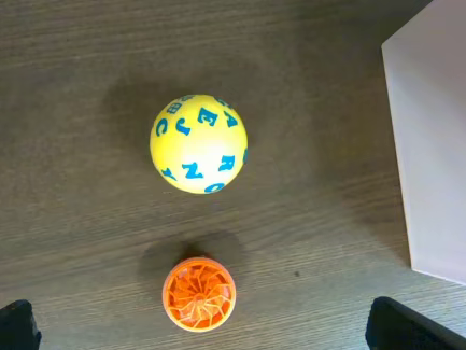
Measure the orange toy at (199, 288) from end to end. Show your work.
Actual size ≈ 5.1 cm
Edge pixels: (199, 257), (199, 331)
Size in the image = 331 − 257 = 74 px
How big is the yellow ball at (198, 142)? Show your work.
Actual size ≈ 6.2 cm
Edge pixels: (198, 95), (198, 193)
Size in the image = 193 − 95 = 98 px
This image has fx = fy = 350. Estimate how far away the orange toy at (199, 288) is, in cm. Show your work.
Depth = focal length × actual size / size in the image = 350 × 5.1 / 74 = 24.1 cm
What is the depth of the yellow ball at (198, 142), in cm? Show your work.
Depth = focal length × actual size / size in the image = 350 × 6.2 / 98 = 22.1 cm
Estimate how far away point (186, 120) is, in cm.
21.2
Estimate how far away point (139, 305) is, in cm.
26.8
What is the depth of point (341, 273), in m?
0.275
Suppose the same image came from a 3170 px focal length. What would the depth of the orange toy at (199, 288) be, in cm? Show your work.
Depth = focal length × actual size / size in the image = 3170 × 5.1 / 74 = 218.5 cm
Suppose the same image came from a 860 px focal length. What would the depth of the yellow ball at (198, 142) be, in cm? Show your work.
Depth = focal length × actual size / size in the image = 860 × 6.2 / 98 = 54.4 cm
